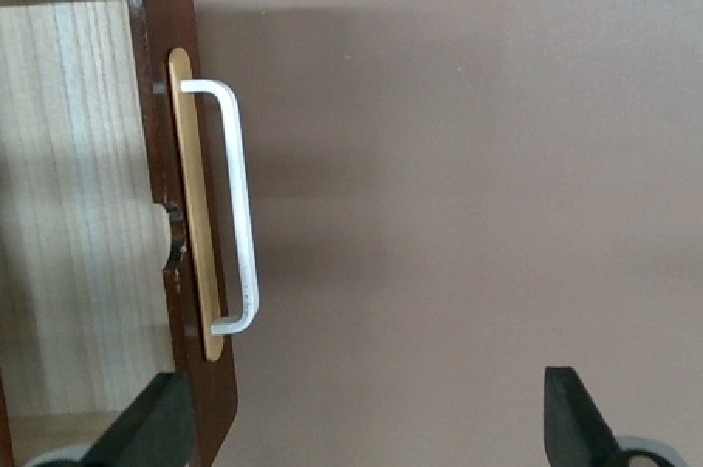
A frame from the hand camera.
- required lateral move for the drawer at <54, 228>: left
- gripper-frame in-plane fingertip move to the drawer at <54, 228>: left 0.238 metres, down 0.041 metres
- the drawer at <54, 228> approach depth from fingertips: 0.261 metres
